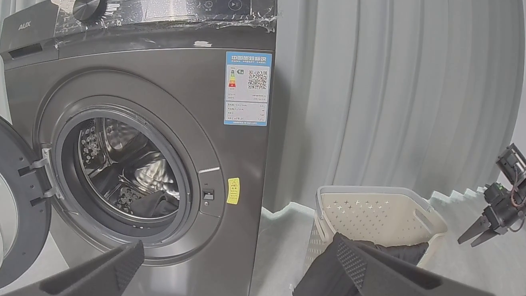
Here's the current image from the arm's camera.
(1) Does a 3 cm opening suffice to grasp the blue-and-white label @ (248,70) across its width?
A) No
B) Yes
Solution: A) No
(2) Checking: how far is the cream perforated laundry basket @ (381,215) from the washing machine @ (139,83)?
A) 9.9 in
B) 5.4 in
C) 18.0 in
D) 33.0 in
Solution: D) 33.0 in
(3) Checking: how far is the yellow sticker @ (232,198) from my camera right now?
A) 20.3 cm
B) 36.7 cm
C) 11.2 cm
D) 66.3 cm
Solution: B) 36.7 cm
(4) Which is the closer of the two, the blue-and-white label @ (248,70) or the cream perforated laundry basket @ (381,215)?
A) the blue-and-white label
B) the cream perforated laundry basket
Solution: A) the blue-and-white label
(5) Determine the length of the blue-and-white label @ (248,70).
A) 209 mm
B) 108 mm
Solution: B) 108 mm
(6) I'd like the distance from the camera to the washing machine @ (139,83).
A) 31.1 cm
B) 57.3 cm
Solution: A) 31.1 cm
